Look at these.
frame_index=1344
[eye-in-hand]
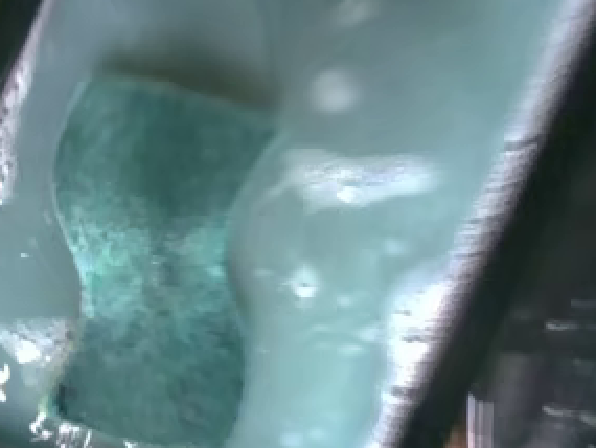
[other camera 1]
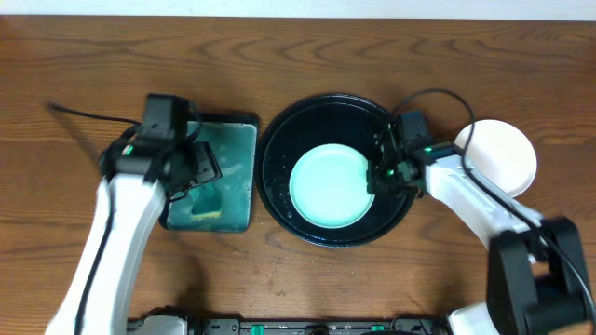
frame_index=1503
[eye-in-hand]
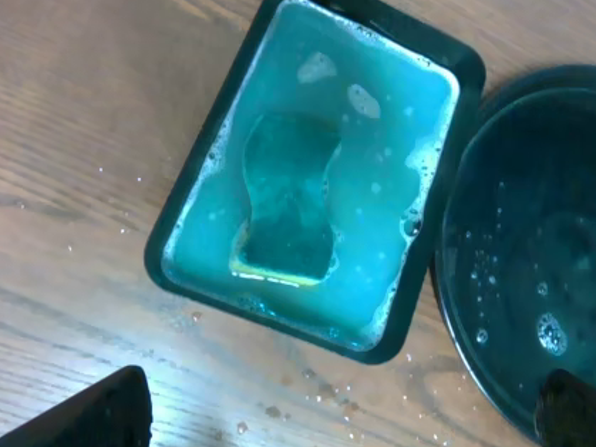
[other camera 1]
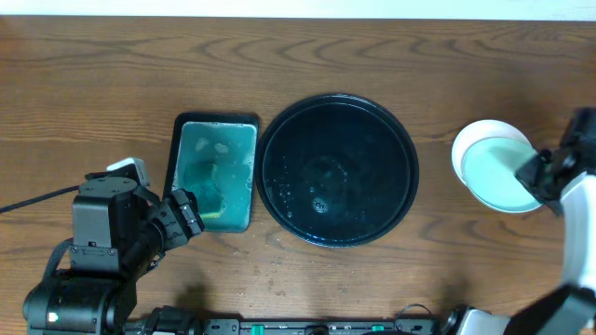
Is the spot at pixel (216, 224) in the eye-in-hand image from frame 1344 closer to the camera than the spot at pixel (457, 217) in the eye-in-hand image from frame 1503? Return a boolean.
True
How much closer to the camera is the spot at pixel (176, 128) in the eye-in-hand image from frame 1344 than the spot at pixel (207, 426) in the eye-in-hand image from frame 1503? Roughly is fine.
4 inches
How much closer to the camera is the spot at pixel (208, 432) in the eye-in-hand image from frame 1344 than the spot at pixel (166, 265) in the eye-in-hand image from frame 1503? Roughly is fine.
4 inches
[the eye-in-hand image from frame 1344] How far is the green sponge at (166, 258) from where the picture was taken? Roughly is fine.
9 inches
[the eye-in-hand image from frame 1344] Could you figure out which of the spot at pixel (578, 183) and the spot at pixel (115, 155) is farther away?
The spot at pixel (578, 183)
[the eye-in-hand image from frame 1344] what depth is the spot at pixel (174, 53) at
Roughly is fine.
9 inches
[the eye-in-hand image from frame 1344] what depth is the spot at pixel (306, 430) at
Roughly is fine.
10 inches
